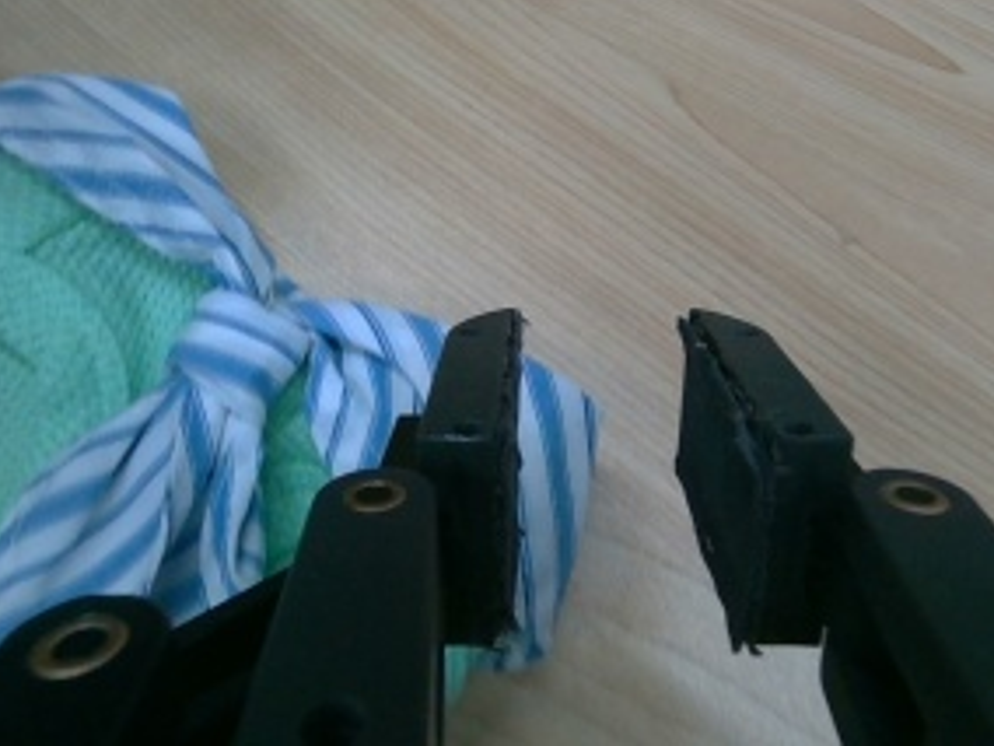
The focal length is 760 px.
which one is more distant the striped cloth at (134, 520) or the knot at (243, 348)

The knot lies farther out.

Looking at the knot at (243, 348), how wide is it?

Somewhere near 2 centimetres.

